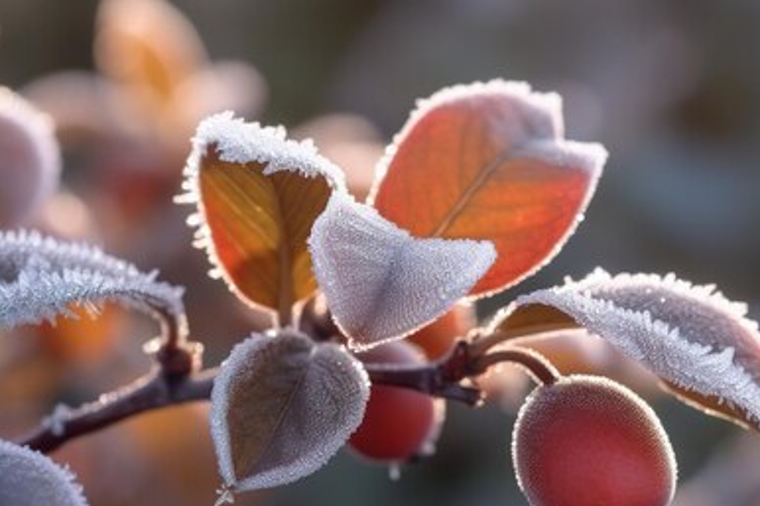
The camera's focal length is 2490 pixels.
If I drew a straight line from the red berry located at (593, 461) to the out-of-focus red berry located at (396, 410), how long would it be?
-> 0.022 m.
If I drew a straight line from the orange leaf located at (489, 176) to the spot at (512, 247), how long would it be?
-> 0.006 m.
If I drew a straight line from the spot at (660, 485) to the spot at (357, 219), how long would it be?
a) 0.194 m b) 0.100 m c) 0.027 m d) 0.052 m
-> c)
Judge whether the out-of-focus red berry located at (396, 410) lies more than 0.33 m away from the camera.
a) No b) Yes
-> a)
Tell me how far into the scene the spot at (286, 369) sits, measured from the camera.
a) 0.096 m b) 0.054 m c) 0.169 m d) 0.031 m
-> c)
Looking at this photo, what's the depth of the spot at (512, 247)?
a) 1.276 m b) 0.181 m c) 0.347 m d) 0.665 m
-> b)
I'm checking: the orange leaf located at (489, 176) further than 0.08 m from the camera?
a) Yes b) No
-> a)
